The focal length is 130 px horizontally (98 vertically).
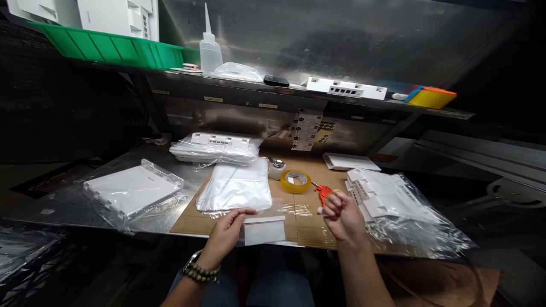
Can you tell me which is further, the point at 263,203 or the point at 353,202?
the point at 263,203

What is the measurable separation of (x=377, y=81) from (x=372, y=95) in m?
0.186

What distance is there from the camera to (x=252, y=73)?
15.27 inches

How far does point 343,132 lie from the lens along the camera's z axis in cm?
64.0

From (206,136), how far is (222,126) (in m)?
0.187

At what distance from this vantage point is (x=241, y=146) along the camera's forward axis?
53.2 cm

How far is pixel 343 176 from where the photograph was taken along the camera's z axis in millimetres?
607

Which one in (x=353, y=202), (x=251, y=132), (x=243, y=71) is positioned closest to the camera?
(x=353, y=202)

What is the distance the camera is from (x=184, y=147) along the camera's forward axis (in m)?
0.501

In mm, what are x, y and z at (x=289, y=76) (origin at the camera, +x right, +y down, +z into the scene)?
(67, -362, 469)

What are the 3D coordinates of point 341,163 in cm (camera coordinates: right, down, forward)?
(32.9, 5.8, 62.6)

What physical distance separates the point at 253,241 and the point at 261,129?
600mm

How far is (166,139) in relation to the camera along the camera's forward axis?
2.170 feet

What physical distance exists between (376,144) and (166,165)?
1.017 m

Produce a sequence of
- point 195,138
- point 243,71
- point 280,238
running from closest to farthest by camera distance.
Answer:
point 280,238 → point 243,71 → point 195,138

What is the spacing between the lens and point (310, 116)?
53.1 cm

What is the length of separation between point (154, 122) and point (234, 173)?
548 mm

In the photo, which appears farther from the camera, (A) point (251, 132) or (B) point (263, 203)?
(A) point (251, 132)

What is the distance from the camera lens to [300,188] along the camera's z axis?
49.7 centimetres

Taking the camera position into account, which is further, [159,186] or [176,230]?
[159,186]

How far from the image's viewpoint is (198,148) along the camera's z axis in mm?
503

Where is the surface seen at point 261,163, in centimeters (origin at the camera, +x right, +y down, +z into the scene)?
(-4.5, 5.3, 60.7)

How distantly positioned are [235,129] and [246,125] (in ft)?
0.261
